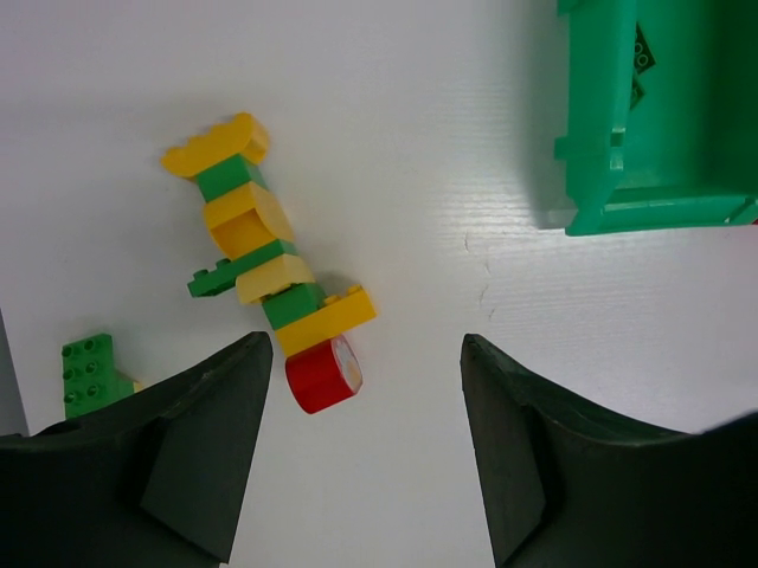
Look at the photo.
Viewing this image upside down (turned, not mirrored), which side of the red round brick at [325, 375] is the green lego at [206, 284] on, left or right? Right
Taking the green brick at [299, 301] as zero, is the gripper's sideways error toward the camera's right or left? Right
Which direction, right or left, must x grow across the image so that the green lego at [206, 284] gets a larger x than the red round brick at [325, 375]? Left
